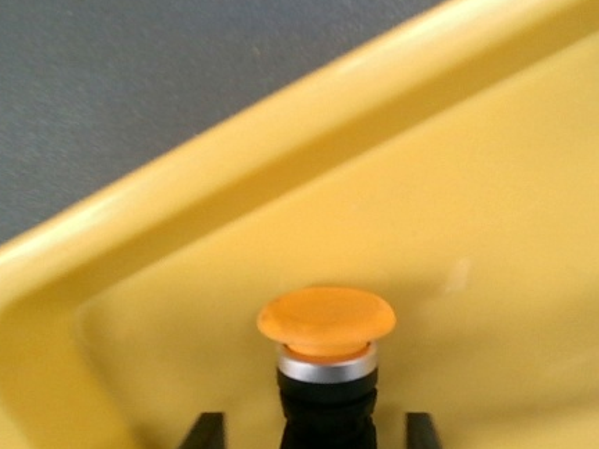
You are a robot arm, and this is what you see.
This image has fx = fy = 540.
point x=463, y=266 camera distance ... 16.5 cm
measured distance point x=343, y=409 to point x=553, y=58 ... 11.7 cm
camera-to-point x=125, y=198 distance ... 14.4 cm
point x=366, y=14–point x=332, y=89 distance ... 4.0 cm
